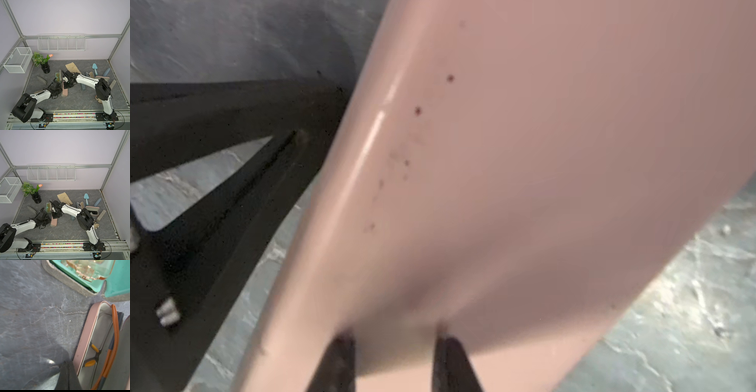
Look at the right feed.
Which object has the greater depth, the surface at (473, 133) or the surface at (675, 375)?
(a) the surface at (473, 133)
(b) the surface at (675, 375)
Answer: b
Which object has the greater depth, the surface at (417, 320) or the surface at (203, 343)?
(a) the surface at (417, 320)
(b) the surface at (203, 343)
Answer: b
Which object has the greater depth, the surface at (138, 246) or the surface at (445, 30)?
(a) the surface at (445, 30)
(b) the surface at (138, 246)
Answer: b
distance camera the surface at (343, 373)
(a) 28 millimetres
(b) 89 millimetres
(c) 50 millimetres
Answer: b
The surface at (138, 246) from the surface at (473, 133), distance?
(a) 46 millimetres
(b) 75 millimetres
Answer: b
